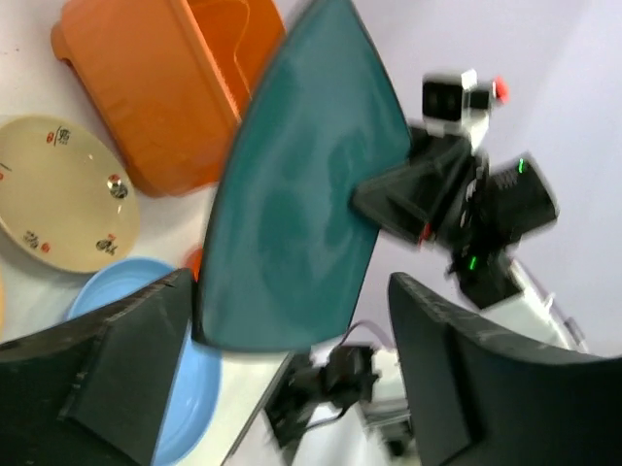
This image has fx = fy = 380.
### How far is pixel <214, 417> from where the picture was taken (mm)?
From the lens, pixel <214, 417> is about 454 millimeters away.

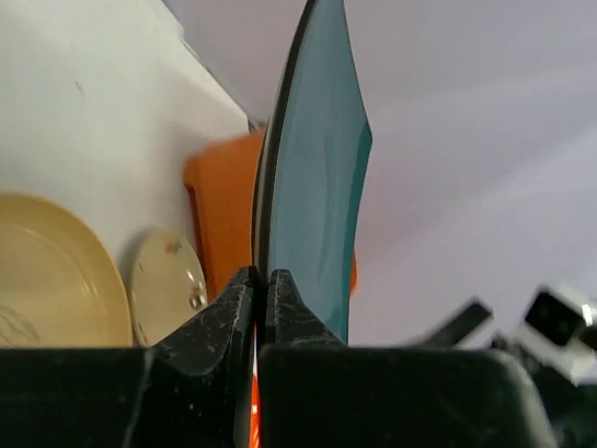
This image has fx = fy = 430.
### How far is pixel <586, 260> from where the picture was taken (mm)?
From the lens, pixel <586, 260> is about 858 millimeters away.

